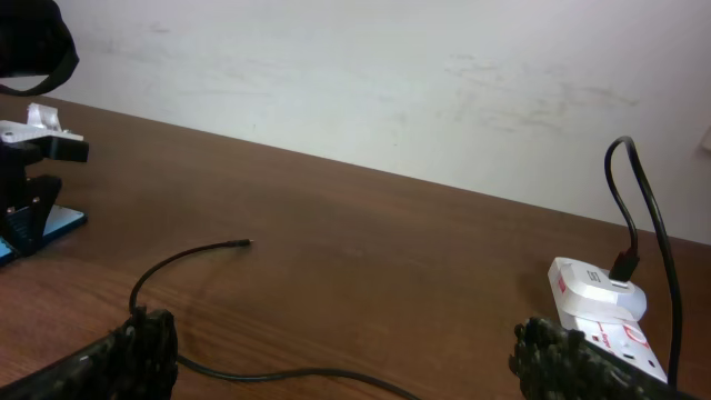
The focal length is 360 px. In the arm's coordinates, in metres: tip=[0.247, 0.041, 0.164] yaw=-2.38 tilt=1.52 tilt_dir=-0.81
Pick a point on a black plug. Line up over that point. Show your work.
Black plug: at (624, 267)
Where the gripper would land: below the image
Error right in the image ≈ 0.262 m
Error up in the image ≈ 0.198 m
Image right, in the arm's axes = (cos(yaw), sin(yaw)) = (cos(-2.38), sin(-2.38)) = (-0.724, -0.690)
Image up, in the arm's axes = (-sin(yaw), cos(yaw)) = (0.690, -0.724)
Move = error right × image right + error up × image up = 0.262 × (-0.724, -0.690) + 0.198 × (0.690, -0.724) = (-0.053, -0.324) m
New position = tip + move = (0.247, 0.041) + (-0.053, -0.324) = (0.194, -0.283) m
Distance to move = √((-0.053)² + (-0.324)²) = 0.328 m
Lined up already (within 0.02 m)? 0.328 ≥ 0.02, so no
